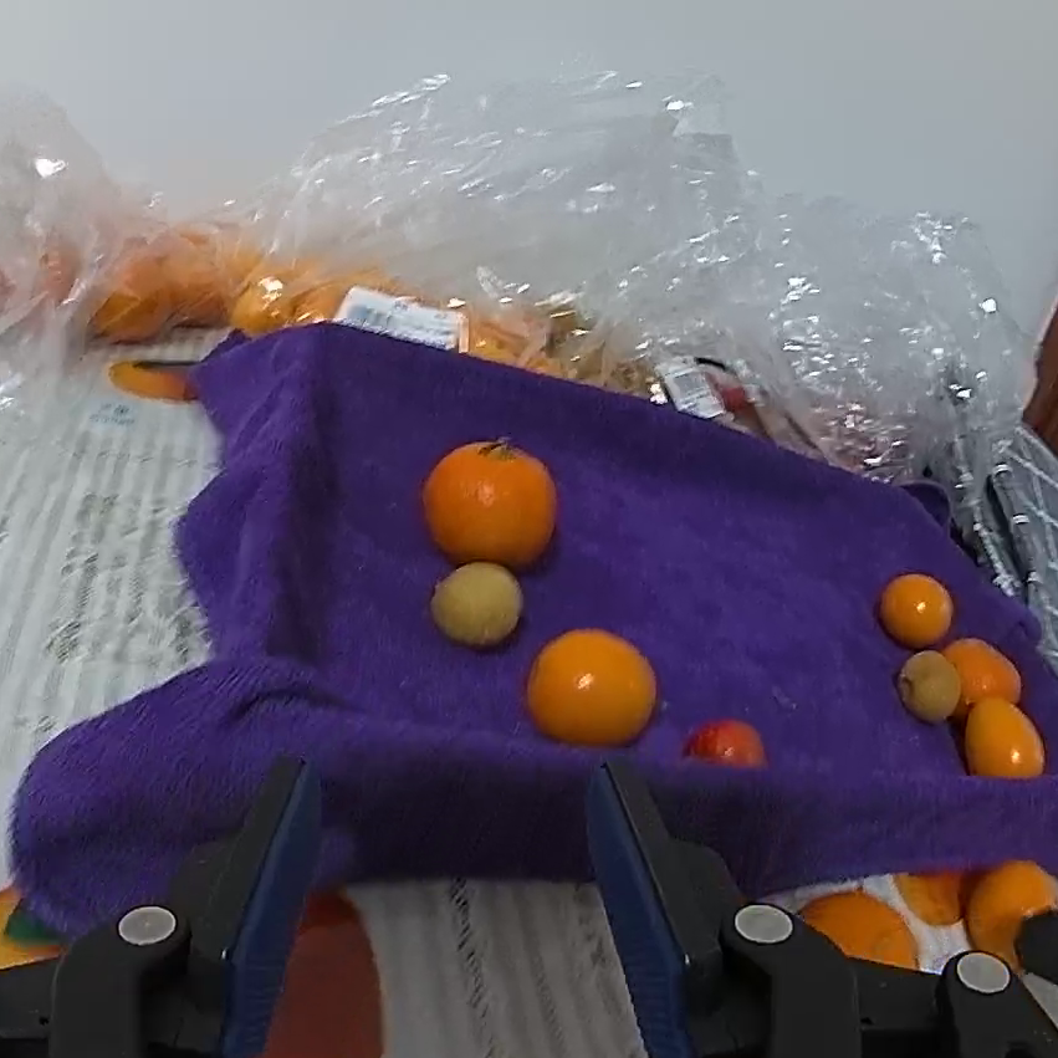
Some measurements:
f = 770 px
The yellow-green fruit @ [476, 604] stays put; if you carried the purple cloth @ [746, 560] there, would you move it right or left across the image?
Left.
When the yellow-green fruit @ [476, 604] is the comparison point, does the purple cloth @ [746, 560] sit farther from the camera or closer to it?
Farther.
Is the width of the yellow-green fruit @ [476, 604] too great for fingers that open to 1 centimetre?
Yes.
